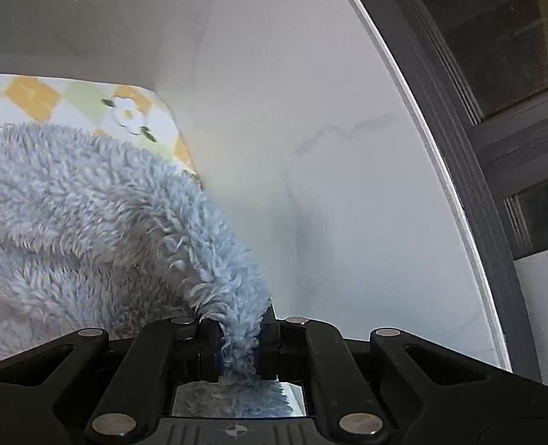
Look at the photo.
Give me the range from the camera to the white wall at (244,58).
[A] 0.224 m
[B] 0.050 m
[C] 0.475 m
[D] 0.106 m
C

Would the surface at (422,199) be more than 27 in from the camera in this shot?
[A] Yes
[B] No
B

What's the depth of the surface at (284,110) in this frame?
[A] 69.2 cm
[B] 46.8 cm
B

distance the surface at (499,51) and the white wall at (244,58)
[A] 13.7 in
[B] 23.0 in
A

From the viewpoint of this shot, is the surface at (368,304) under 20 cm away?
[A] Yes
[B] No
B

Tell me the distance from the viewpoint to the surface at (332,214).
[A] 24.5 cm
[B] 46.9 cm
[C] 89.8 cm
B

